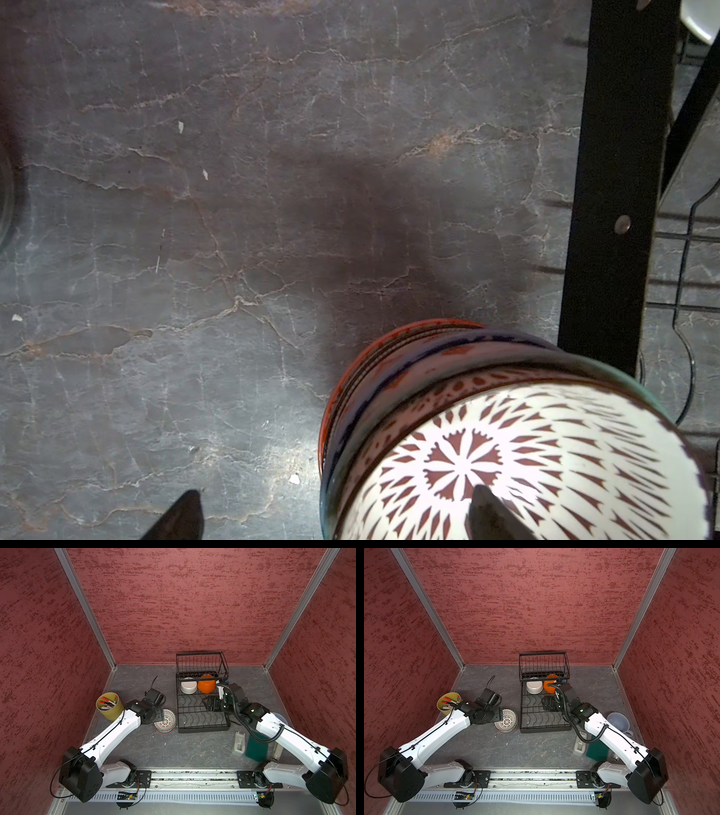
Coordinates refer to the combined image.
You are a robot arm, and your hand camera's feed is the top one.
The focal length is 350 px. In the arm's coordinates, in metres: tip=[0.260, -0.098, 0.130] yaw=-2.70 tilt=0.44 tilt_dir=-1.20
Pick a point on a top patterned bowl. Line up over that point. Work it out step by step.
Top patterned bowl: at (515, 484)
Going straight down, the gripper lands at: (331, 483)
Error right in the picture ≈ 0.077 m
Error up in the picture ≈ -0.020 m
Picture right, in the arm's axes = (cos(yaw), sin(yaw)) = (cos(-2.70), sin(-2.70)) = (-0.904, -0.427)
Picture up, in the arm's axes = (-sin(yaw), cos(yaw)) = (0.427, -0.904)
Move = error right * picture right + error up * picture up = 0.077 * (-0.904, -0.427) + (-0.020) * (0.427, -0.904) = (-0.078, -0.015) m
Goal = tip + move = (0.260, -0.098) + (-0.078, -0.015) = (0.182, -0.113) m
Distance to move = sqrt((-0.078)^2 + (-0.015)^2) = 0.079 m
Lined up before the move (within 0.02 m)? 0.079 >= 0.02, so no
